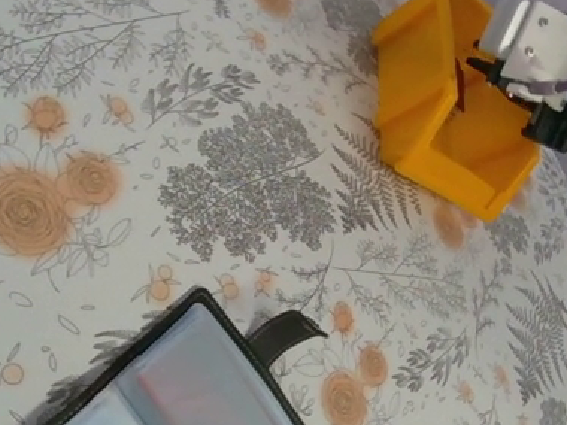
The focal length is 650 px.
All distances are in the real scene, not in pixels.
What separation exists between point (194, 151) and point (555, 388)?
1.344 ft

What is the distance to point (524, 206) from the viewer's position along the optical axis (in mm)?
672

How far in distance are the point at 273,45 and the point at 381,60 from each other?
0.119 meters

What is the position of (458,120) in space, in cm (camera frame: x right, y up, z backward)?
(15.7, 8.2, -59.1)

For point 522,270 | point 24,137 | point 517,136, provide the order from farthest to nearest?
point 522,270
point 517,136
point 24,137

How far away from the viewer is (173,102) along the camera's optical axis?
15.54 inches

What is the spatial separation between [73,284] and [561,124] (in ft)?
1.236

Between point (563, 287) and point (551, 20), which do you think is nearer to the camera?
point (551, 20)

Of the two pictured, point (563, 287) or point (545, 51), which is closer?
point (545, 51)

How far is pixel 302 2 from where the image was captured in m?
0.527

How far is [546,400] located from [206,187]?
0.378m

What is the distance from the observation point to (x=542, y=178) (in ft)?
2.387

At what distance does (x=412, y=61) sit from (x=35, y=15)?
0.290m

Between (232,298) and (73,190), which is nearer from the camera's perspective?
(73,190)

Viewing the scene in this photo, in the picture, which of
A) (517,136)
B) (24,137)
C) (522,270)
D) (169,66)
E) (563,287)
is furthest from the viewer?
(563,287)

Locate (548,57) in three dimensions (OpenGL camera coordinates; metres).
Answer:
(0.178, 0.104, -0.443)

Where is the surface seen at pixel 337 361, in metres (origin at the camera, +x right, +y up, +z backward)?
(0.034, -0.096, -0.408)

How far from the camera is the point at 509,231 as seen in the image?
627 mm

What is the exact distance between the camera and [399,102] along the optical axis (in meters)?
0.510

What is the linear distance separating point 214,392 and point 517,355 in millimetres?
337

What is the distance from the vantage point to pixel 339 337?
1.370 feet

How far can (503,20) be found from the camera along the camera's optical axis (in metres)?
0.442

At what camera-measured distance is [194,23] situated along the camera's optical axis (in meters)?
0.433
